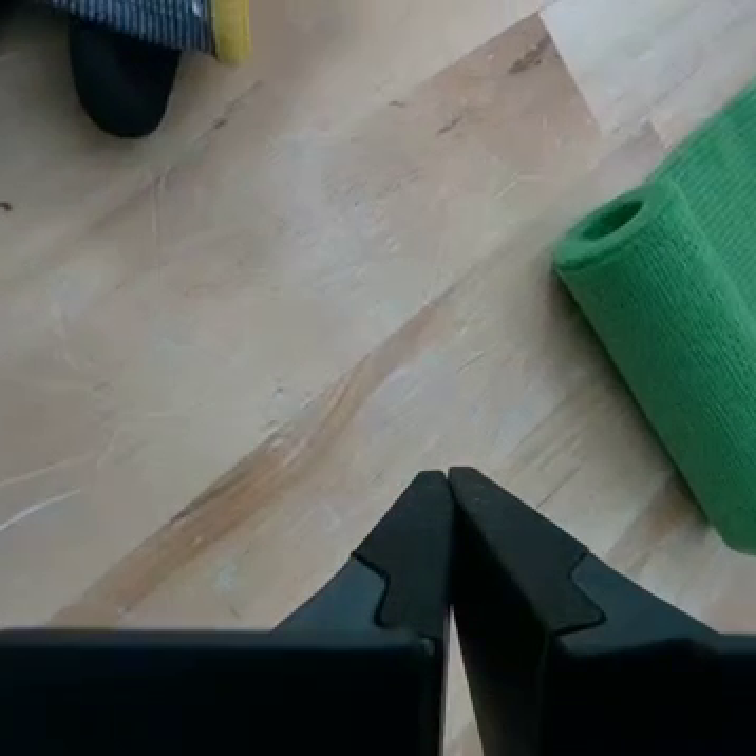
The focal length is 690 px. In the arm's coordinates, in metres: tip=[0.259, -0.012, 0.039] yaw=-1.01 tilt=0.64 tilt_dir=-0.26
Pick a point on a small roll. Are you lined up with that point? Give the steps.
Small roll: at (702, 387)
Spot straight below the gripper: (332, 482)
Error right in the image ≈ 0.094 m
Error up in the image ≈ 0.022 m
Image right, in the arm's axes = (cos(yaw), sin(yaw)) = (cos(-1.01), sin(-1.01)) = (0.532, -0.847)
Image up, in the arm's axes = (-sin(yaw), cos(yaw)) = (0.847, 0.532)
Move = error right × image right + error up × image up = 0.094 × (0.532, -0.847) + 0.022 × (0.847, 0.532) = (0.069, -0.068) m
Goal = tip + move = (0.259, -0.012) + (0.069, -0.068) = (0.328, -0.080) m
Distance to move = √(0.069² + (-0.068)²) = 0.097 m
Lined up (within 0.02 m)? 0.097 ≥ 0.02, so no
